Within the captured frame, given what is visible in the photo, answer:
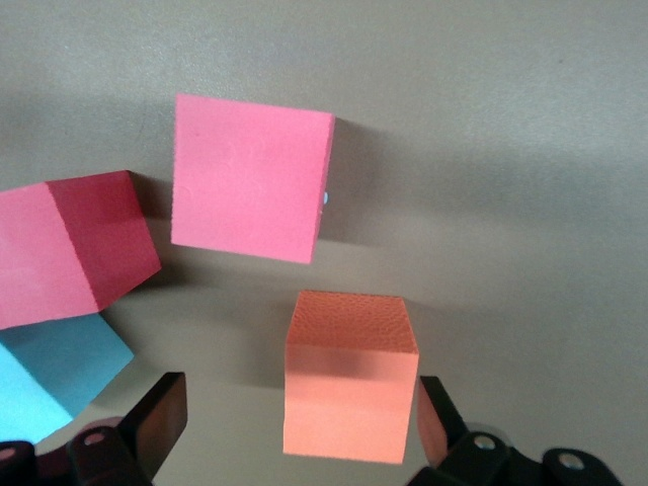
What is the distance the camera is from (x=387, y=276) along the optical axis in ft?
0.738

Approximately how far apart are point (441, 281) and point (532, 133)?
9.1 centimetres

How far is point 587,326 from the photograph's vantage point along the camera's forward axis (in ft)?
0.743

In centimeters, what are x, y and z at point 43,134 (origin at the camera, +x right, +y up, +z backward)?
(-15.6, 6.2, -21.4)

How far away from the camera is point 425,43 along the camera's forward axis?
0.621ft

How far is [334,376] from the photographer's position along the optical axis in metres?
0.178

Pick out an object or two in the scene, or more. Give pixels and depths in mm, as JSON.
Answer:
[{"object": "orange block", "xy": [349, 390], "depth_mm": 180}, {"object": "red block", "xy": [251, 177], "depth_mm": 154}, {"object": "sky-blue block", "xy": [51, 390], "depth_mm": 195}]

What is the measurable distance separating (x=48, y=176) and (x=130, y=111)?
64 millimetres

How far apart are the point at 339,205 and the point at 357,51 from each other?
77 millimetres

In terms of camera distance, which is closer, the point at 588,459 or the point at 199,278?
the point at 588,459

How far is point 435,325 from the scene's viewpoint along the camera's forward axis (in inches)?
9.13

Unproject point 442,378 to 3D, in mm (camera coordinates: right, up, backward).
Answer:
(72, -81, -242)

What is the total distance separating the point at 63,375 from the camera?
0.204 meters

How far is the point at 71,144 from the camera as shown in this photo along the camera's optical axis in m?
0.215

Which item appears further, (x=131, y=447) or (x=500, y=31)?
(x=500, y=31)

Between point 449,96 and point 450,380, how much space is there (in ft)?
0.541

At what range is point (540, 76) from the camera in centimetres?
19.0

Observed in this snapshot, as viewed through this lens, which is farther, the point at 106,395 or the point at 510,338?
the point at 106,395
